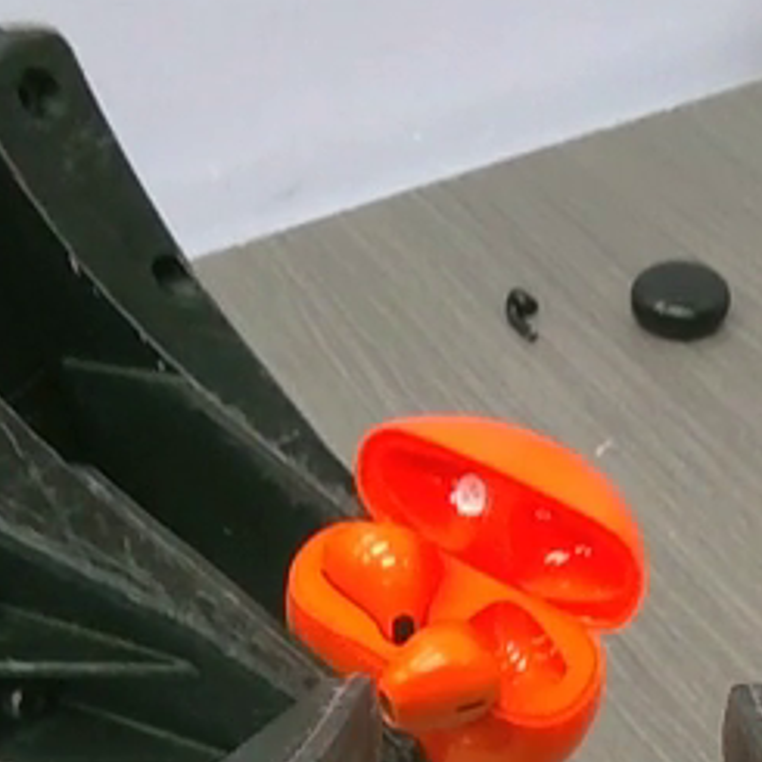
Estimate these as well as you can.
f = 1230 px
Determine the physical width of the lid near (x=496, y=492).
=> roughly 2.1 centimetres
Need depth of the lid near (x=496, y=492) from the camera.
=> roughly 17.3 centimetres
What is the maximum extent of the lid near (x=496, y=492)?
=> roughly 4.5 centimetres
